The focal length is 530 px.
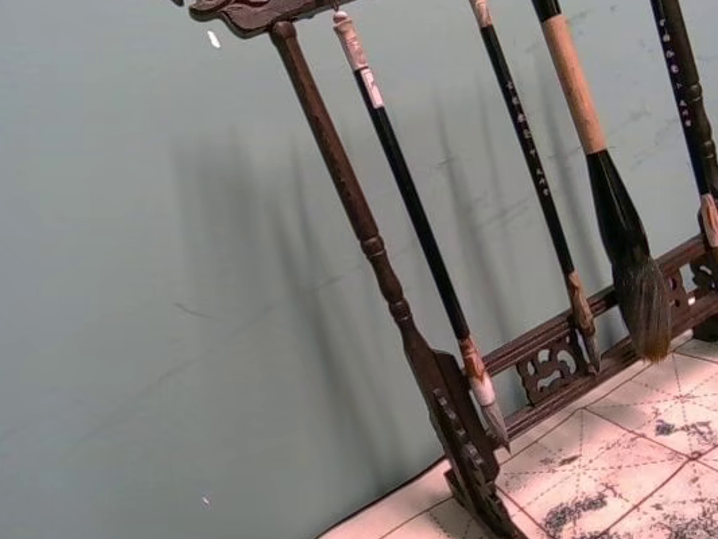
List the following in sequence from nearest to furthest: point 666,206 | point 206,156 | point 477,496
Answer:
point 477,496 → point 206,156 → point 666,206

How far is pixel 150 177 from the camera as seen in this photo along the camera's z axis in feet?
1.533

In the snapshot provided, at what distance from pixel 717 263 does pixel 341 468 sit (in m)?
0.405

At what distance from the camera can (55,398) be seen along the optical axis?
467 millimetres

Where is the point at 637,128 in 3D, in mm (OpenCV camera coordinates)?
(319, -161, 587)

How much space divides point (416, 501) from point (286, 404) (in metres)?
0.155

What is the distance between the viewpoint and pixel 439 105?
1.699ft

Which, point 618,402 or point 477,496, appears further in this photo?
point 618,402

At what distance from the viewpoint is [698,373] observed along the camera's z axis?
1.550 ft

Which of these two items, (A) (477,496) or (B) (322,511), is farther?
(B) (322,511)

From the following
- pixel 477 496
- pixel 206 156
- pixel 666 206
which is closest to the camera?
pixel 477 496

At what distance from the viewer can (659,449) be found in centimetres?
42.7

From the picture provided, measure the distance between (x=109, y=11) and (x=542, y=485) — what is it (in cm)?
54.2

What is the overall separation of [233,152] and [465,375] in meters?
0.281

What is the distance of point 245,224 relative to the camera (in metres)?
0.491

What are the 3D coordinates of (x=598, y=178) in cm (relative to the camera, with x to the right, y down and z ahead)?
(17.8, -6.7, 38.3)

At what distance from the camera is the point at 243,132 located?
482 mm

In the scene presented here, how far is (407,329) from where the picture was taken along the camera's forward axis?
0.361 meters

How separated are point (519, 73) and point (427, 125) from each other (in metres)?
0.120

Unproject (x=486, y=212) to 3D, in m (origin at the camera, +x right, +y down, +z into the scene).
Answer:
(0.133, -0.060, 0.546)

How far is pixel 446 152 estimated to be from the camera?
0.526 meters

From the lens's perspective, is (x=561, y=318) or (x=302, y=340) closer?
(x=561, y=318)

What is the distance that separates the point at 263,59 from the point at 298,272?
195 mm
